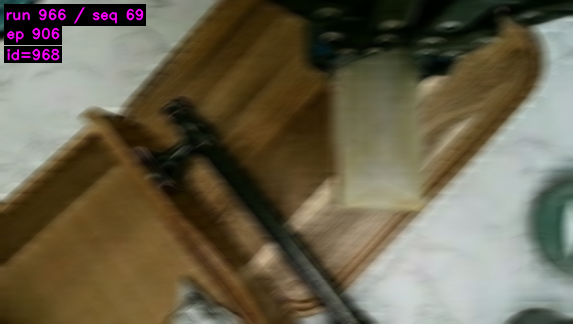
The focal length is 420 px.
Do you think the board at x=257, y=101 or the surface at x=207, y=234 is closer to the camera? surface at x=207, y=234
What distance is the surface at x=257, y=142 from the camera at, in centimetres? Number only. 45.2
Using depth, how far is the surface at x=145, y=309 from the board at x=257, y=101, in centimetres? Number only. 25.2
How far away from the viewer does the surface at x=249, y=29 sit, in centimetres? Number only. 46.5
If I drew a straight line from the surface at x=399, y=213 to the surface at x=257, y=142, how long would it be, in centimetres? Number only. 16.8
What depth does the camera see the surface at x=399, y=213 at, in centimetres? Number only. 43.4
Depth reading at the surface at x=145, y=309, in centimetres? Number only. 44.2
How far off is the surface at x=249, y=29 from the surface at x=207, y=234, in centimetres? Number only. 23.0
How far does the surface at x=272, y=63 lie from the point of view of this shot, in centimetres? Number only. 45.8
